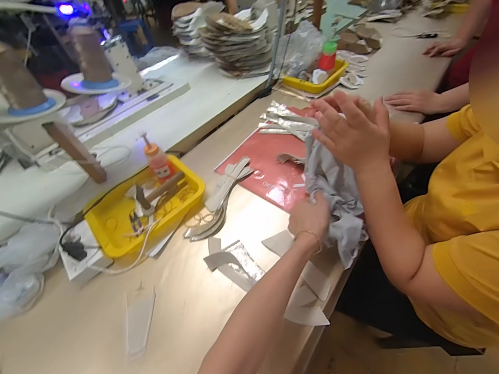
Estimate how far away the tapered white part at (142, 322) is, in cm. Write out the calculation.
Edge pixels: (140, 284), (140, 355)
Real span across the view ≈ 13.2 cm
Apparent span = 355 − 284 = 71 px
Focal length ≈ 210 px
Depth = focal length × real span ÷ apparent span = 210 × 13.2 ÷ 71 = 39.0 cm
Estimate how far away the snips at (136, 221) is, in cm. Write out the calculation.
Edge pixels: (132, 212), (138, 231)
Real span across the view ≈ 4.9 cm
Apparent span = √((138 − 132)² + (231 − 212)²) = 20 px
Depth = focal length × real span ÷ apparent span = 210 × 4.9 ÷ 20 = 51.5 cm
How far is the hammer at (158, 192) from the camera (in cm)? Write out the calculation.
Edge pixels: (135, 193), (184, 177)
Real span across the view ≈ 12.9 cm
Apparent span = √((184 − 135)² + (193 − 177)²) = 52 px
Depth = focal length × real span ÷ apparent span = 210 × 12.9 ÷ 52 = 52.1 cm
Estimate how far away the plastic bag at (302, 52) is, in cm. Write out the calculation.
Edge pixels: (274, 75), (324, 37)
Real span across the view ≈ 24.3 cm
Apparent span = √((324 − 274)² + (75 − 37)²) = 63 px
Depth = focal length × real span ÷ apparent span = 210 × 24.3 ÷ 63 = 81.0 cm
